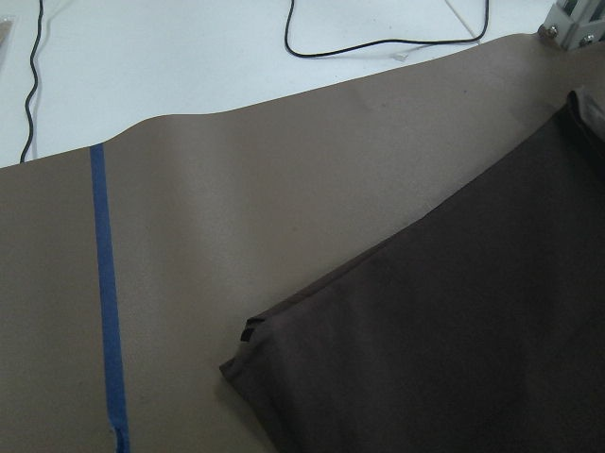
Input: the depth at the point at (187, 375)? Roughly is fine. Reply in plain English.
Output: The depth of the point at (187, 375) is 24 centimeters.
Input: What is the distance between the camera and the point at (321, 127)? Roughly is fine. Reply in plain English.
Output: Relative to the camera, the point at (321, 127) sits at a depth of 33 centimeters.
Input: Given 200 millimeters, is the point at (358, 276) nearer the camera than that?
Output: no
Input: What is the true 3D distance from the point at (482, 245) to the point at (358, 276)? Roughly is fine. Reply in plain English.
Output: As the crow flies, the point at (482, 245) to the point at (358, 276) is 8 centimeters.
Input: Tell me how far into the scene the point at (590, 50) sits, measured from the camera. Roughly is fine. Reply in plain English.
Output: The distance between the lens and the point at (590, 50) is 35 centimeters.
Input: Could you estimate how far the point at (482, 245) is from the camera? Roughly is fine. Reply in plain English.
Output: The distance between the lens and the point at (482, 245) is 27 centimeters.
